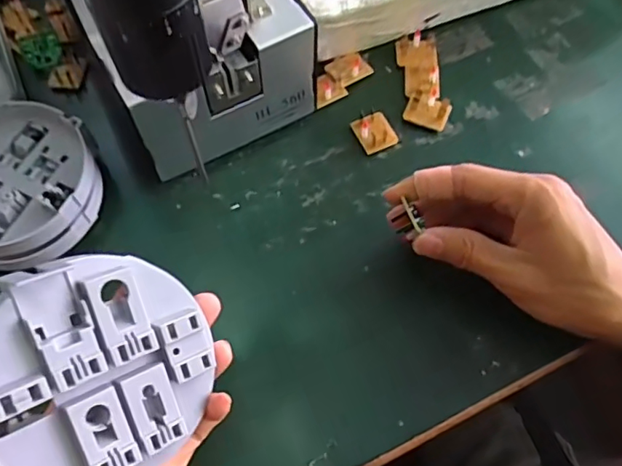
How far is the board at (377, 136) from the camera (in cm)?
38.2
